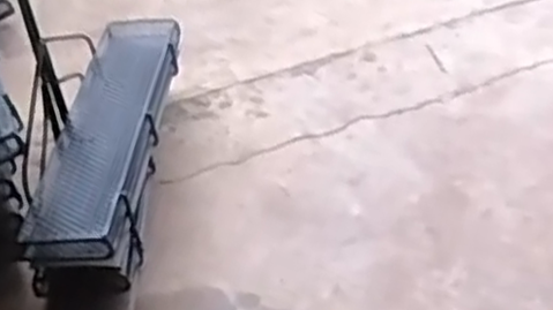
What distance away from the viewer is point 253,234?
1471 millimetres

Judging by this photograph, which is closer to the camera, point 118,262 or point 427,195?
point 118,262

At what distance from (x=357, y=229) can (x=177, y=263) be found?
313mm

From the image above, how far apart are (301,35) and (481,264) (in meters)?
0.799

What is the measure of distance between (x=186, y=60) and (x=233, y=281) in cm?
69.1

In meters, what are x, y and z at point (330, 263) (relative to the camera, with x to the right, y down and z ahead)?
(0.091, 0.181, 1.401)

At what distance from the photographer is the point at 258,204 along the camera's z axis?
152.5 centimetres

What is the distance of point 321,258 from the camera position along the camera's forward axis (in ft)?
4.641

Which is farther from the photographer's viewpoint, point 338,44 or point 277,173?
point 338,44

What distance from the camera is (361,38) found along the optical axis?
197.3 centimetres

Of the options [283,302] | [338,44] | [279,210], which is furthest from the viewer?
[338,44]

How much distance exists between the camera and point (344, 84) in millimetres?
1766

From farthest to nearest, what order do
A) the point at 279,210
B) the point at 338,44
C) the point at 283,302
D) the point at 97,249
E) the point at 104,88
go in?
the point at 338,44
the point at 104,88
the point at 279,210
the point at 283,302
the point at 97,249

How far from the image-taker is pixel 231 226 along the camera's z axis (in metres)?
1.489

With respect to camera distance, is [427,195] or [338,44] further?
[338,44]

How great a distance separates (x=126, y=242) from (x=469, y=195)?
62.7cm

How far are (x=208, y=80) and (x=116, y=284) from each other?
69.3cm

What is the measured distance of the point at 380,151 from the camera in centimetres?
157.0

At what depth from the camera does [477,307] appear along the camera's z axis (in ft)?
4.428

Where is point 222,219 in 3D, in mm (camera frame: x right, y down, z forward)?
(-98, 116, 1502)

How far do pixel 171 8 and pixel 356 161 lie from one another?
2.735 feet

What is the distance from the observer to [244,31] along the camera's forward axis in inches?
79.17

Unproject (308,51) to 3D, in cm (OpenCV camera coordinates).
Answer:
(7.4, -23.9, 191.1)
